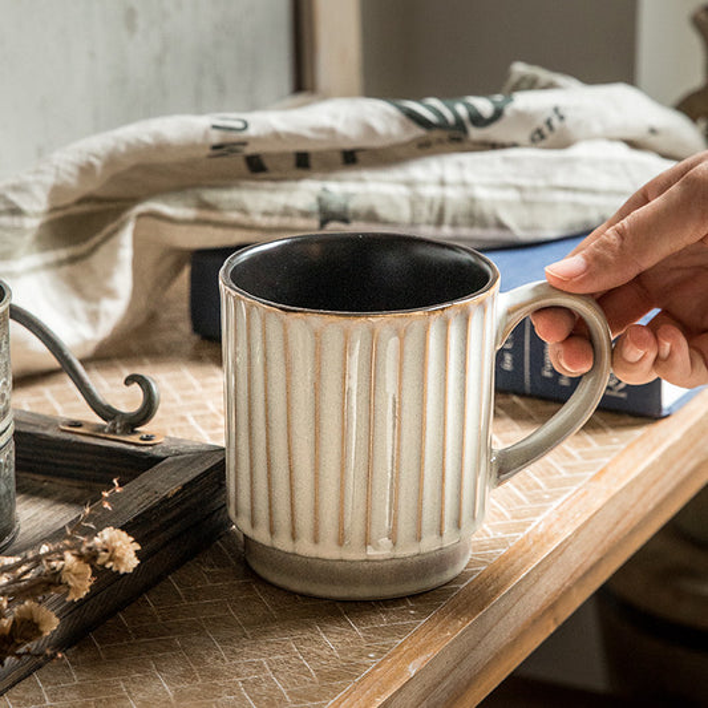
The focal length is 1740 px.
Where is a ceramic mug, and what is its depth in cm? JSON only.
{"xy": [373, 405], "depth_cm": 51.4}
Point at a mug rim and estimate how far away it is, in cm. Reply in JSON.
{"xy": [357, 314], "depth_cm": 50.5}
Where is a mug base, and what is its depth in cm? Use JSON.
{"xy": [357, 573], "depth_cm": 54.0}
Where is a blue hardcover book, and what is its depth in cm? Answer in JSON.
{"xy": [534, 355], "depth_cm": 70.6}
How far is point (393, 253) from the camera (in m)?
0.567
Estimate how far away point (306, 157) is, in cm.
78.9
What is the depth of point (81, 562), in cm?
46.9
